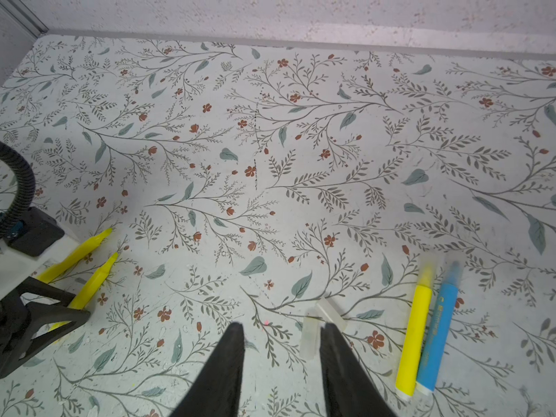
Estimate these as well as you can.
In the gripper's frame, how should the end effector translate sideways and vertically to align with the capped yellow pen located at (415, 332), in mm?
131 millimetres right / 122 millimetres down
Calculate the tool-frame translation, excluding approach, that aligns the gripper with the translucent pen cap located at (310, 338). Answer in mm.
29 millimetres right / 142 millimetres down
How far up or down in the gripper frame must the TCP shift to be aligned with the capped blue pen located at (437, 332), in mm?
120 millimetres down
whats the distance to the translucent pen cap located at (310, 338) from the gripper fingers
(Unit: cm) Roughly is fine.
18 centimetres
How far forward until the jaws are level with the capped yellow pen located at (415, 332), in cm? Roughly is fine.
9 centimetres
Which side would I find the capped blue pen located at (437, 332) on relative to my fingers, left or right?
right
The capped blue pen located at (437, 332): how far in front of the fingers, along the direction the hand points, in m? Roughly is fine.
0.09 metres
